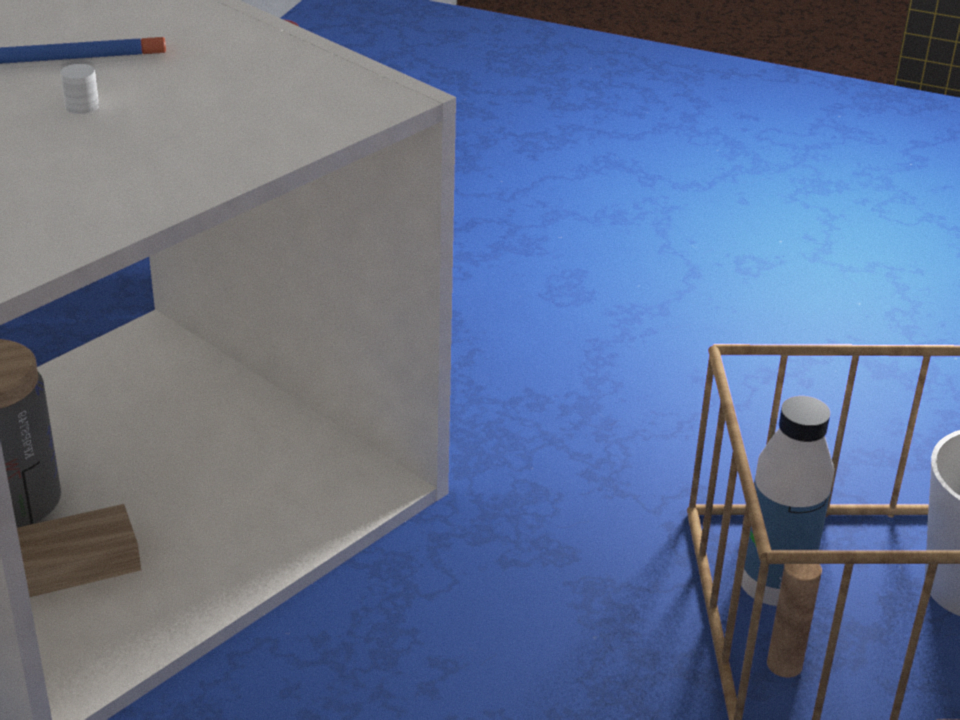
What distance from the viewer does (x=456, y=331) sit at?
130.8 centimetres

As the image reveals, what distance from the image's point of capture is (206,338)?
4.147ft

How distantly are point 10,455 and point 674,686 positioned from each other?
0.446m

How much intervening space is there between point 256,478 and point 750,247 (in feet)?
1.715

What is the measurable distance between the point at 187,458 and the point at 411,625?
22.2 cm

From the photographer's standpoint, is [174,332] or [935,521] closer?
[935,521]

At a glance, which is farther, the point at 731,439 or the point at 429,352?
the point at 429,352

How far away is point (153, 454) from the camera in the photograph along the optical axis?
1152mm

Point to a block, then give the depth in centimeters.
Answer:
(78, 550), 103.5 centimeters

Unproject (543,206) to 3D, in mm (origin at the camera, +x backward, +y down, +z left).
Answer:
(-1474, -139, -58)

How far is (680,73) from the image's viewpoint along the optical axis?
1.708 m

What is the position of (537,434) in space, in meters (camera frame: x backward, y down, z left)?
(-1.201, 0.055, -0.043)

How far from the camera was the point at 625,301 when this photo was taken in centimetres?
135.0

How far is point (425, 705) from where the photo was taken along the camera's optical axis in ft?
3.222

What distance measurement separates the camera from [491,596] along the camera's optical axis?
1.060 meters

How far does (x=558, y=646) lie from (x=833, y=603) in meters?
0.187

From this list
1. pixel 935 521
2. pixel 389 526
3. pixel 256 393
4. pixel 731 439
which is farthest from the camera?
pixel 256 393

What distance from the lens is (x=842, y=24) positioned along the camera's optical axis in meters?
3.561
